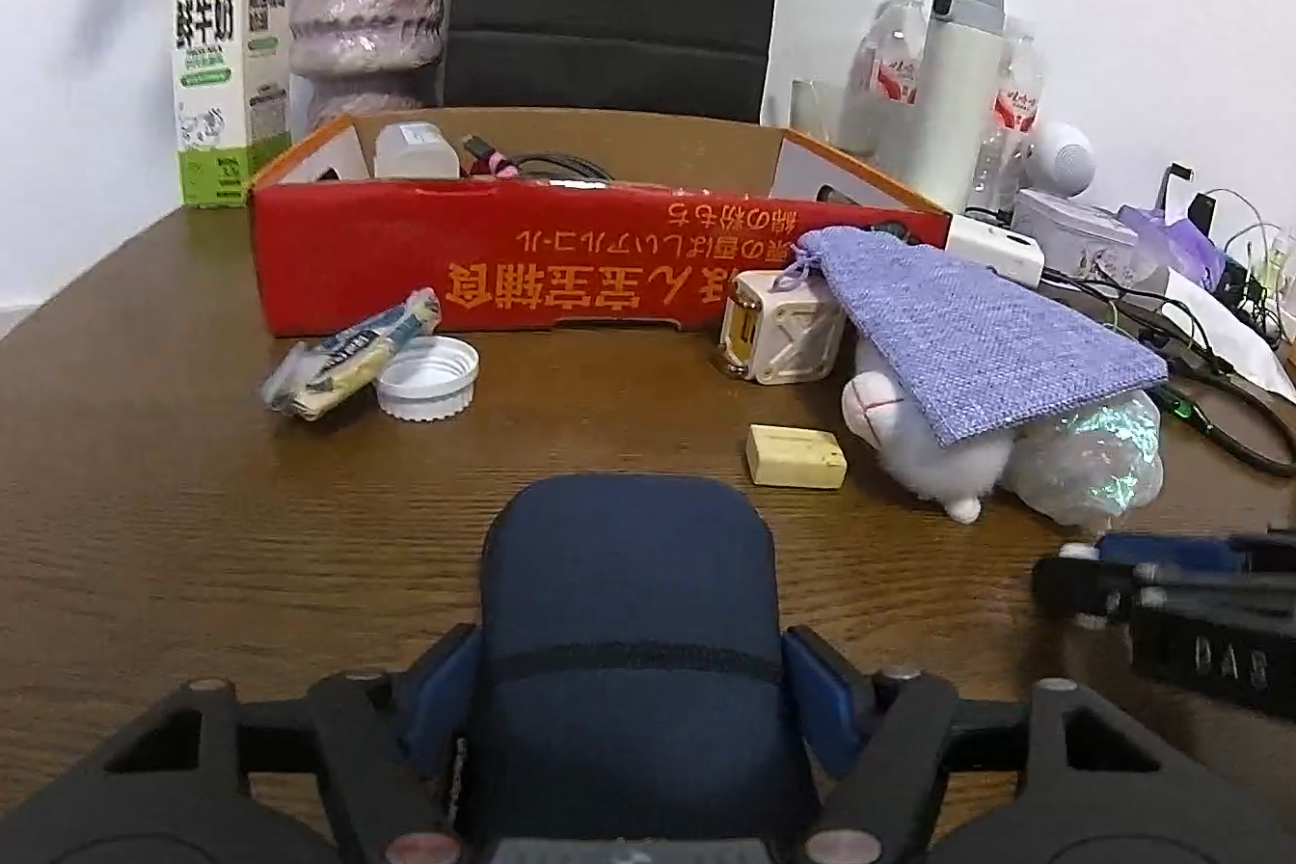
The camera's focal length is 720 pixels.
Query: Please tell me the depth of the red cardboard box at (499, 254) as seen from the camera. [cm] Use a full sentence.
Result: The camera sees the red cardboard box at (499, 254) at a depth of 29.2 centimetres.
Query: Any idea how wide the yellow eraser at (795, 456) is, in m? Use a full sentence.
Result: The yellow eraser at (795, 456) measures 0.022 metres across.
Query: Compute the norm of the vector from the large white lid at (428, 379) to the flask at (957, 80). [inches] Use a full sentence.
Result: The real-world distance between the large white lid at (428, 379) and the flask at (957, 80) is approximately 19.2 inches.
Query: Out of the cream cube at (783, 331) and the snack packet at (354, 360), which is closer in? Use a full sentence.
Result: In this photo, of the cream cube at (783, 331) and the snack packet at (354, 360), the one closer to the camera is the snack packet.
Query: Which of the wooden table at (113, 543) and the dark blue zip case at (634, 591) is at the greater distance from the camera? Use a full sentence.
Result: From the camera's viewpoint, the farther of the wooden table at (113, 543) and the dark blue zip case at (634, 591) is the wooden table.
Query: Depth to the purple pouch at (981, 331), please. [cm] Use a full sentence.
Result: The range from the camera to the purple pouch at (981, 331) is 22.8 centimetres.
